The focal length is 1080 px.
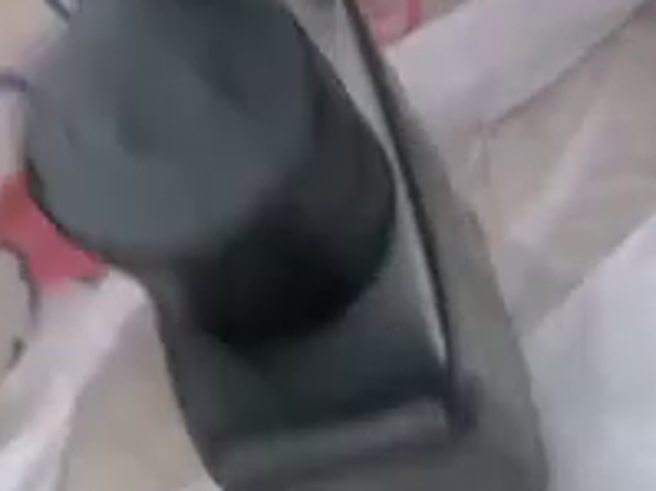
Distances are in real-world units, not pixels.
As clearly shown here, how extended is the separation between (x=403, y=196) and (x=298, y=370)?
2.3 centimetres

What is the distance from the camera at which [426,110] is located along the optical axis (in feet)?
0.727

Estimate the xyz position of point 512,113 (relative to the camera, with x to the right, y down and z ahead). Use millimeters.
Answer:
(37, -27, 222)

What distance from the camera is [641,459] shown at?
196 millimetres

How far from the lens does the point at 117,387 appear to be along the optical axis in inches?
9.12

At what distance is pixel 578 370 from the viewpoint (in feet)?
0.668

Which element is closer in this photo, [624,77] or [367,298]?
[367,298]

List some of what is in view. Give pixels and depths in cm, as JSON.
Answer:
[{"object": "bottle", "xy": [275, 255], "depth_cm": 10.7}]

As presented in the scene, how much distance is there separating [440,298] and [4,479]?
0.140 meters

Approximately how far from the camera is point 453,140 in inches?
8.76

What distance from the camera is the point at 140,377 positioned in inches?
9.11

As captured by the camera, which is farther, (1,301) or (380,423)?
(1,301)

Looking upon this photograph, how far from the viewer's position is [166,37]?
0.323ft

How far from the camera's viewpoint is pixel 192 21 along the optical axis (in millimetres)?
98

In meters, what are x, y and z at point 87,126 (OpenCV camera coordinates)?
(-0.023, -0.011, 0.101)

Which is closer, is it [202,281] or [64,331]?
[202,281]

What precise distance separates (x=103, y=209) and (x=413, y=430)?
4.5 cm
